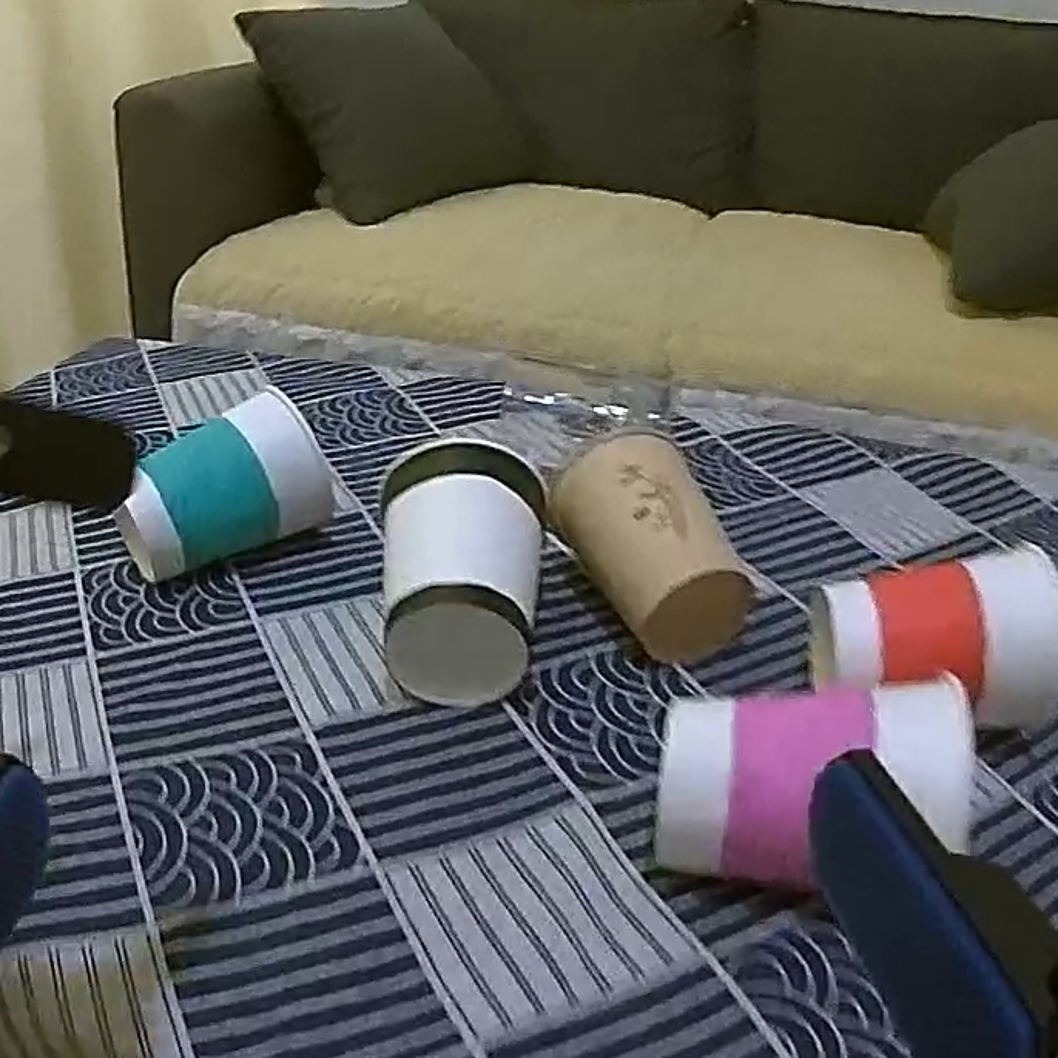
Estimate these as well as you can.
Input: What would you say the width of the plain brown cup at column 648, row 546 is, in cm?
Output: 5.8 centimeters.
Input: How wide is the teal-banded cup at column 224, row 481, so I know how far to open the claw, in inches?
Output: 2.5 inches.
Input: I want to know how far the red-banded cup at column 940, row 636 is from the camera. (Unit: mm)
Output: 305 millimeters.
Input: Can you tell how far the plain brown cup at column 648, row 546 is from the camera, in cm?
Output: 37.3 centimeters.
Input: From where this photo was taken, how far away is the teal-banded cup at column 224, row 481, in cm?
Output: 42.9 centimeters.
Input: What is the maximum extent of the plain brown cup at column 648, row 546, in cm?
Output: 10.5 centimeters.
